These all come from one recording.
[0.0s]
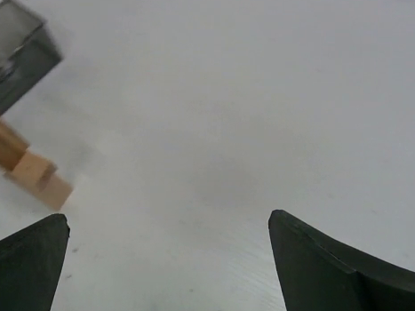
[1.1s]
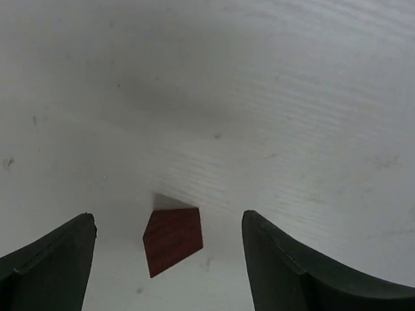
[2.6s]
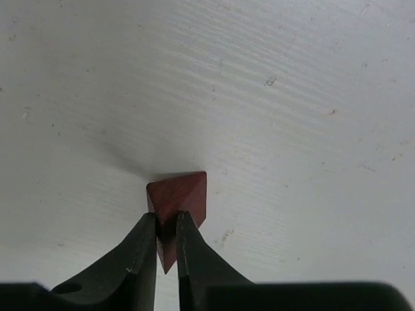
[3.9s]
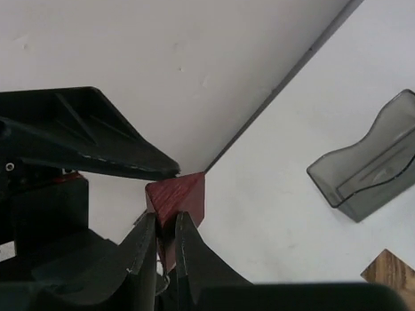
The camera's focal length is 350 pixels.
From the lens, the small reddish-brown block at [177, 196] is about 149 mm away.
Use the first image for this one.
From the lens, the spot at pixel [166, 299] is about 328 mm away.
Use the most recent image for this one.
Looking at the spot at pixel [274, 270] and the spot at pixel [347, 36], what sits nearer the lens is the spot at pixel [274, 270].
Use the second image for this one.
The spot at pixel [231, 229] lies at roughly 215 mm from the camera.
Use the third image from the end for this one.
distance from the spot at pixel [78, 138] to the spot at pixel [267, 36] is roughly 116 mm
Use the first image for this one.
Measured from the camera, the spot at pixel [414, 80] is 418 mm away.
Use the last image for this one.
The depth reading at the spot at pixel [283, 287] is 33 mm.
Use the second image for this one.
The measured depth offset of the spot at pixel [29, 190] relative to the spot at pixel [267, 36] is 35 mm.
